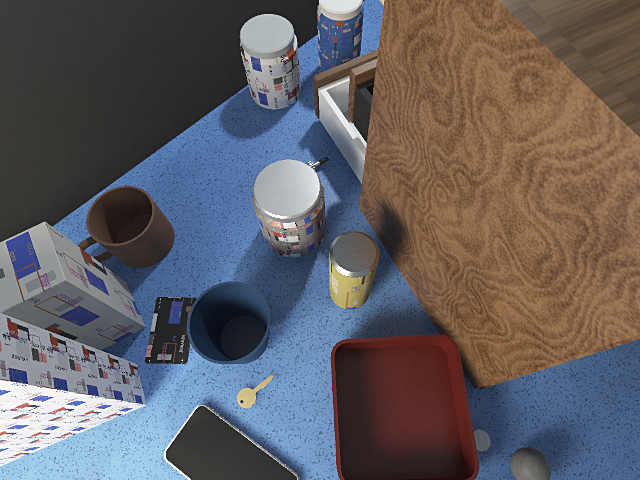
Prompt: How far does the key at (251, 394) lie from the point of view of this shot?
A: 24.3 cm B: 52.5 cm
Response: B

Prompt: What is the Euclidean distance between the cup at (229, 324) and the tray at (401, 410)?
A: 23.6 cm B: 14.8 cm C: 9.3 cm D: 37.7 cm
Response: A

Prompt: Of the two, the box at (64, 289) and the tray at (401, 410), which is closest to the camera?
A: the box B: the tray
Response: A

Prompt: Work out how far the key at (251, 394) is from the box at (64, 289).
A: 24.1 cm B: 11.9 cm
Response: A

Prompt: I want to know how far point (177, 341) is from the camera.
A: 55.6 cm B: 90.3 cm
Response: A

